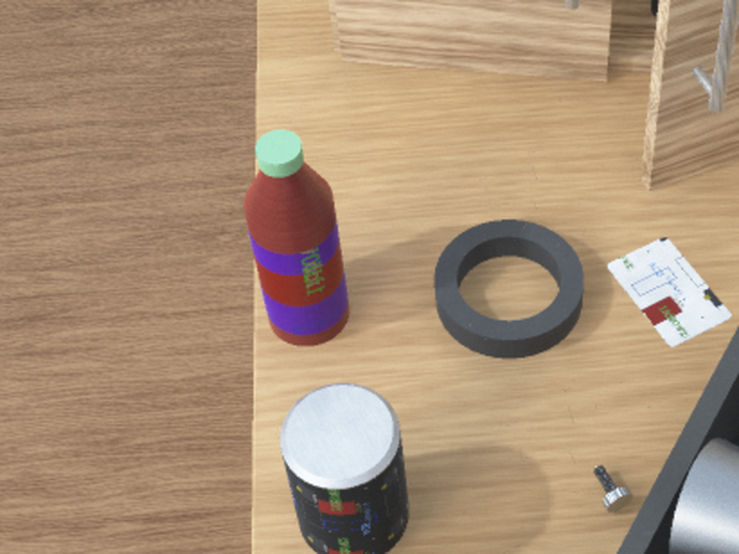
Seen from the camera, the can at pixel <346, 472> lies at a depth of eight hundred ninety-four millimetres.
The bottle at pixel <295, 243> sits nine hundred eighty-six millimetres from the camera.
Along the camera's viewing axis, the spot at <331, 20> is one thousand two hundred thirty-five millimetres out.
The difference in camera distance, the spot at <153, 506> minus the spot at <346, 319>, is six hundred thirty-eight millimetres.
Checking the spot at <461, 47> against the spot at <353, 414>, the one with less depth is the spot at <353, 414>.
